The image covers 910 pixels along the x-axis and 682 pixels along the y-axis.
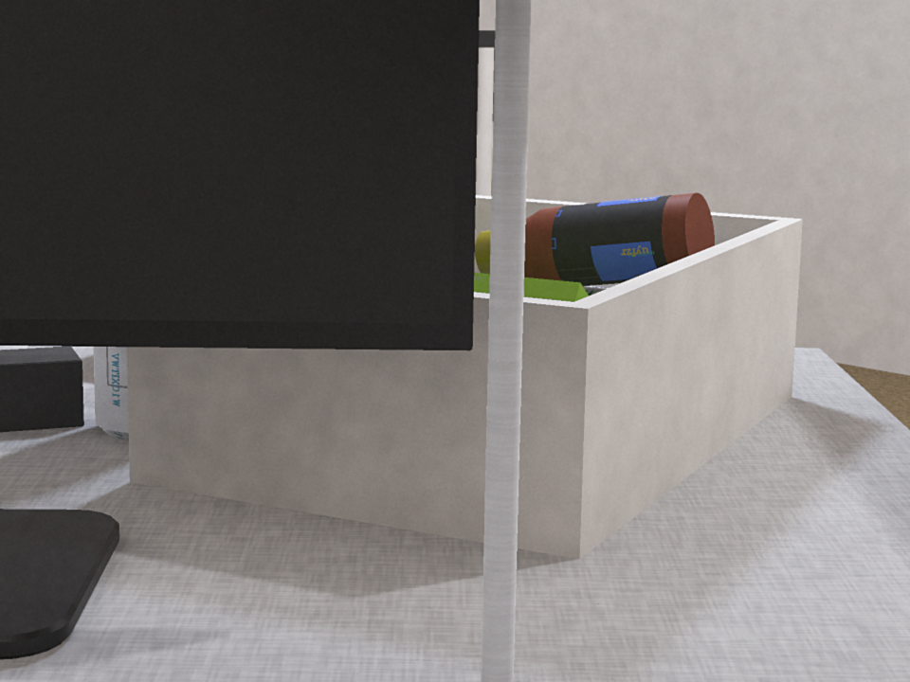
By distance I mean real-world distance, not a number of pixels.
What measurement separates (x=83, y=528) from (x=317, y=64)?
25.4 cm

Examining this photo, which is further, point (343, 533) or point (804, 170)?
point (804, 170)

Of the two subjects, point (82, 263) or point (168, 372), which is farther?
point (168, 372)

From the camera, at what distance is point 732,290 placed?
971mm

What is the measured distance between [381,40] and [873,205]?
12.069ft

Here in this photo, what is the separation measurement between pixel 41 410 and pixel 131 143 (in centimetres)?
34.9

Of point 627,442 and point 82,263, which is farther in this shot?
point 627,442

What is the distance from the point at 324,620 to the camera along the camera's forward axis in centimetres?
70.5

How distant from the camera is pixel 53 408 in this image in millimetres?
1005

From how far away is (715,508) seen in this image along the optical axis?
0.87 m

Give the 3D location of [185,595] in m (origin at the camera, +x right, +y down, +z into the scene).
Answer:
(-0.118, 0.111, 0.732)

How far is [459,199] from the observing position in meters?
0.71

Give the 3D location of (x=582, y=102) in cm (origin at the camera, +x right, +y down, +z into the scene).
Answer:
(36.4, -68.0, 478.3)

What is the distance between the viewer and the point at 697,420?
3.068 feet

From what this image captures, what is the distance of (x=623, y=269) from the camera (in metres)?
1.03

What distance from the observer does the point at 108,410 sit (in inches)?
38.64

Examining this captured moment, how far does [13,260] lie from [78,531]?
0.482ft
